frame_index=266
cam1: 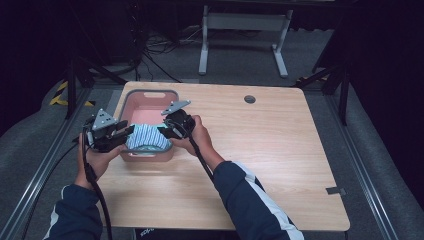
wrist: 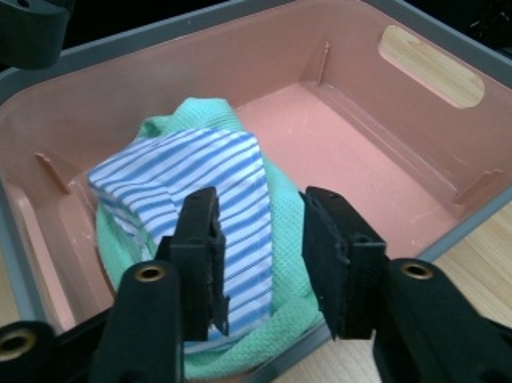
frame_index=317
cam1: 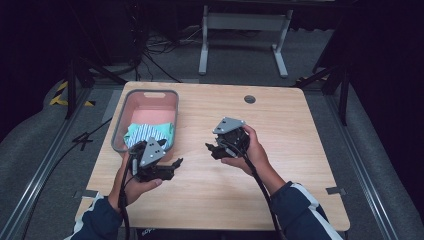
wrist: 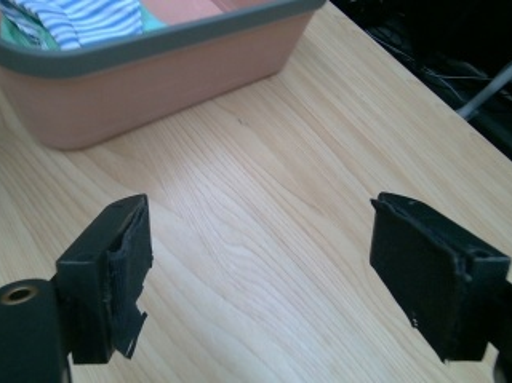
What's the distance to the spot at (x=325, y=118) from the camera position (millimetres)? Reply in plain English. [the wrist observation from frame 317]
The image puts the spot at (x=325, y=118) at a depth of 337 millimeters.

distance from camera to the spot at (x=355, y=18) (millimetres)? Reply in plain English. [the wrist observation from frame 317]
The spot at (x=355, y=18) has a depth from the camera of 1656 millimeters.

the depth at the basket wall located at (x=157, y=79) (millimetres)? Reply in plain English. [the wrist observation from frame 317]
The estimated depth of the basket wall located at (x=157, y=79) from the camera is 227 millimeters.

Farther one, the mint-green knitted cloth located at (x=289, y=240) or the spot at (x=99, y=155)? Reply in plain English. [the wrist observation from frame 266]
For the mint-green knitted cloth located at (x=289, y=240) versus the spot at (x=99, y=155), the deeper object is the spot at (x=99, y=155).

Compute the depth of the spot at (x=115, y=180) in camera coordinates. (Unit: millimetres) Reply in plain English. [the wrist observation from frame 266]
In camera coordinates, the spot at (x=115, y=180) has a depth of 202 millimeters.

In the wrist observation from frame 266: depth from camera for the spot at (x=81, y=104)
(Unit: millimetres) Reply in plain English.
Looking through the camera, the spot at (x=81, y=104) is about 207 millimeters away.

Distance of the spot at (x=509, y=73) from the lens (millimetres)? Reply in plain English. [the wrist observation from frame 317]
Seen from the camera, the spot at (x=509, y=73) lies at a depth of 1420 millimeters.

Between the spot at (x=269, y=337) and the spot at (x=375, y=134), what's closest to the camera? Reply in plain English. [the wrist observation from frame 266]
Of the spot at (x=375, y=134) and the spot at (x=269, y=337), the one nearer the lens is the spot at (x=269, y=337).

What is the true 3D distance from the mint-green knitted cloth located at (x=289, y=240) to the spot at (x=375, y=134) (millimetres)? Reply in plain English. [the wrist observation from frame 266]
The real-world distance between the mint-green knitted cloth located at (x=289, y=240) and the spot at (x=375, y=134) is approximately 140 millimeters.

